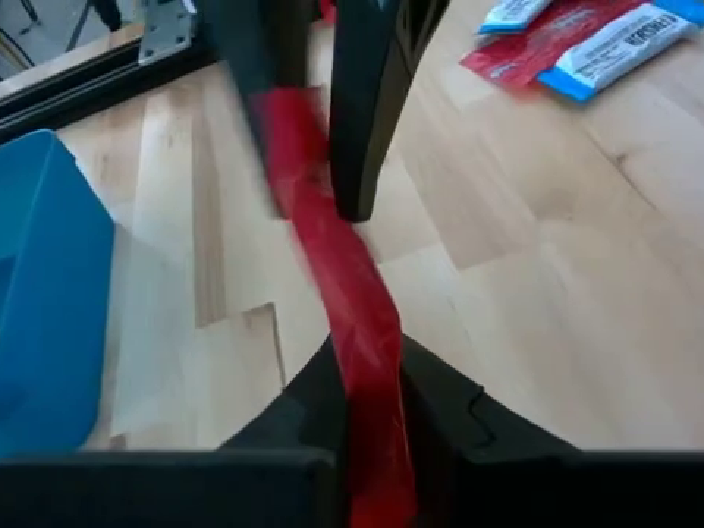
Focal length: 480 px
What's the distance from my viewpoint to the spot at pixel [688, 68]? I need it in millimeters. around 257 mm
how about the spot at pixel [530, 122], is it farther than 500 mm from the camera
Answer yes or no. no
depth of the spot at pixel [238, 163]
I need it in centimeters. around 31.3 cm
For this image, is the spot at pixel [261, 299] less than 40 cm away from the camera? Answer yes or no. yes
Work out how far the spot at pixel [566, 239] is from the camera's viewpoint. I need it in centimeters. around 21.3 cm
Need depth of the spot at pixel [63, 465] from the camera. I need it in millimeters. around 34 mm
